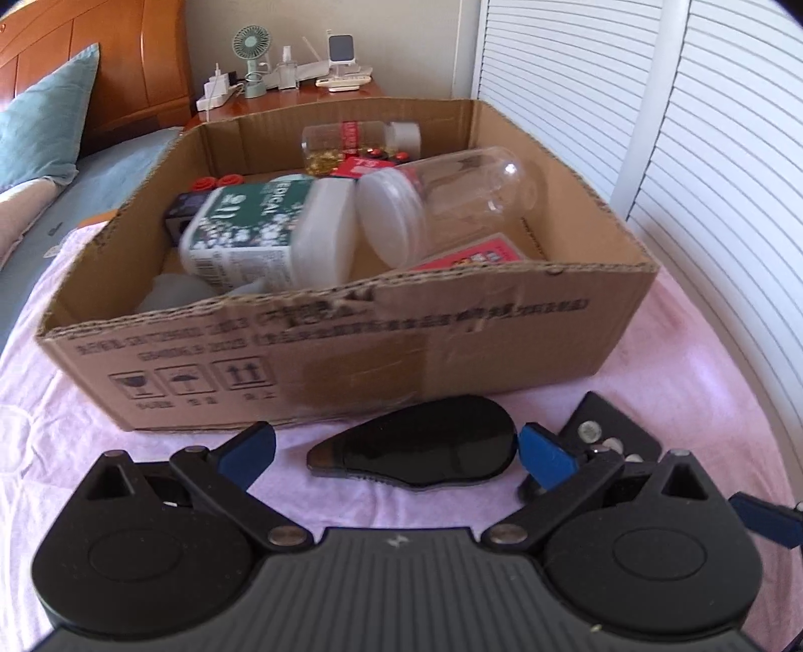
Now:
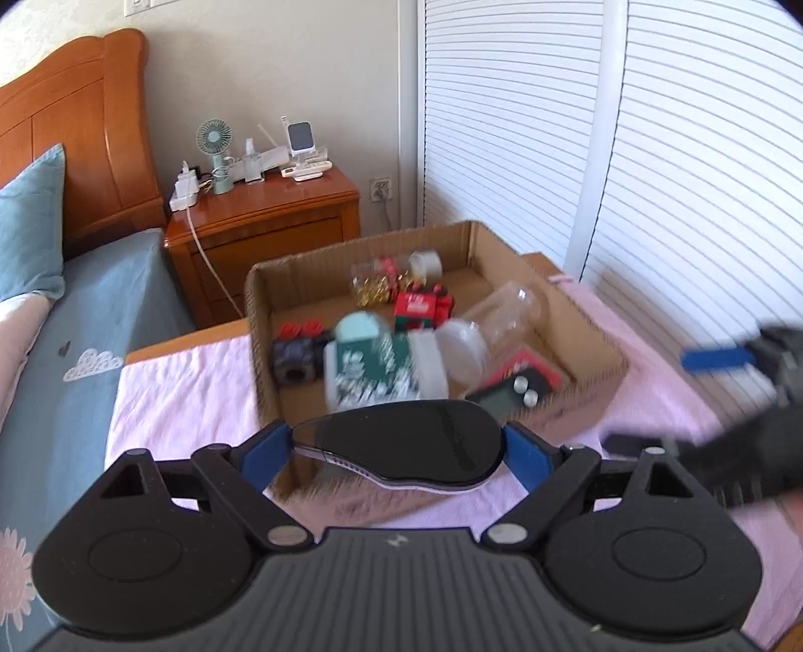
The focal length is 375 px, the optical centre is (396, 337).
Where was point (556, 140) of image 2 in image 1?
[613, 75]
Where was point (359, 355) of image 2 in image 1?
[242, 197]
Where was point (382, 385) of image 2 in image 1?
[245, 230]
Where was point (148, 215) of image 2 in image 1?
[174, 114]
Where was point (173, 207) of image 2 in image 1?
[200, 107]
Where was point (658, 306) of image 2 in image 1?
[708, 276]
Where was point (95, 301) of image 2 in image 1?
[97, 187]
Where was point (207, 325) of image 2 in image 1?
hidden
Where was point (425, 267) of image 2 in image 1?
[400, 138]
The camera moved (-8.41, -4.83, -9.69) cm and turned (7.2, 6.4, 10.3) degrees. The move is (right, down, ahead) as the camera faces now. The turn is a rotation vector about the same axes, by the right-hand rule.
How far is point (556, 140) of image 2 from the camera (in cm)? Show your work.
Same point in image 1: (613, 75)
Lens distortion: too large to triangulate
Estimated depth ≈ 62.8 cm
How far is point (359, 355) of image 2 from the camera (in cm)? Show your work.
Same point in image 1: (242, 197)
Lens distortion: too large to triangulate
Estimated depth ≈ 27.0 cm
